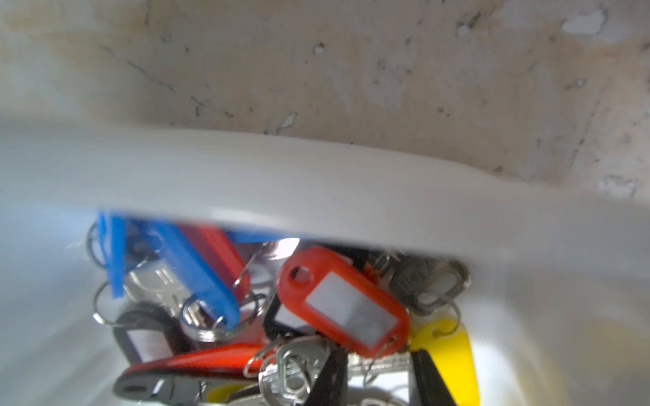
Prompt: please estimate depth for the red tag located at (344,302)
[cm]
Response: 8.9

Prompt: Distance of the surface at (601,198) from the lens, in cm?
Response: 7.9

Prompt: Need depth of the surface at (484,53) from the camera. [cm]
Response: 7.2

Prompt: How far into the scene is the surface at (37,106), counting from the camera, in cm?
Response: 9.7

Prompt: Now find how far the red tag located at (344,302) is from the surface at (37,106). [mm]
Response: 104

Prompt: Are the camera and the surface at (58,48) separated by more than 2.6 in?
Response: yep

